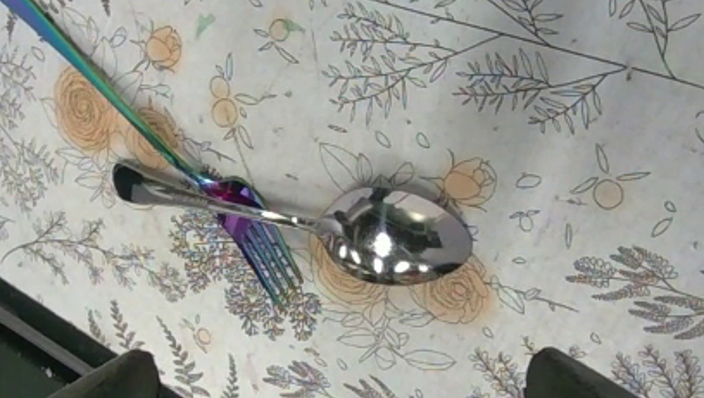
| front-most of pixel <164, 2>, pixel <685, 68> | Pixel <685, 68> |
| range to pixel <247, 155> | 30.3 cm |
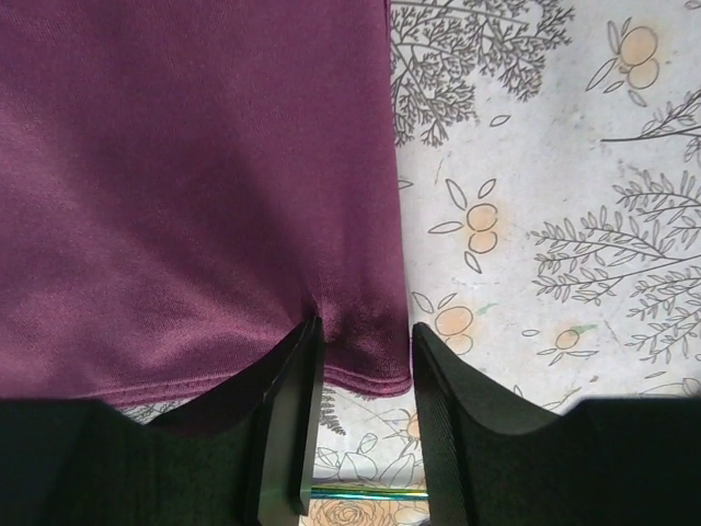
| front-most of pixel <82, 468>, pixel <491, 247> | Pixel <82, 468> |
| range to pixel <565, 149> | 13.4 cm |
